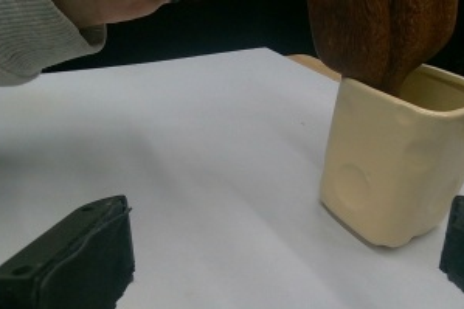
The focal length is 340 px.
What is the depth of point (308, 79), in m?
0.527
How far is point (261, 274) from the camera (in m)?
0.224
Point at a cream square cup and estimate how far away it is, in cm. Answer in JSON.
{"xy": [405, 140], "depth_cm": 19.2}
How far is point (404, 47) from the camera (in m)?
0.201
